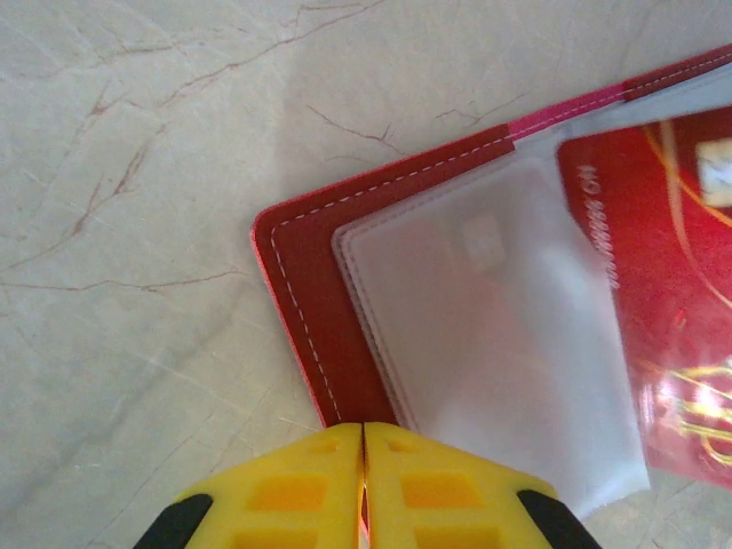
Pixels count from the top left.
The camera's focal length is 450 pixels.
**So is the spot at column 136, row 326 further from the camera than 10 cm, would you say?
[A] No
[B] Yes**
[A]

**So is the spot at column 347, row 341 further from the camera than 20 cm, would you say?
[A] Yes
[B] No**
[B]

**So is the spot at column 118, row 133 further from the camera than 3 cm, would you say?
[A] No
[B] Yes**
[B]

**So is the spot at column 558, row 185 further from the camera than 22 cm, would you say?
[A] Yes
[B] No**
[B]

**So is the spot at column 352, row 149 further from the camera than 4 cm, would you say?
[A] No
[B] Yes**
[B]

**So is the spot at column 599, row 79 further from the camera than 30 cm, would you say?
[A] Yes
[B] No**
[B]

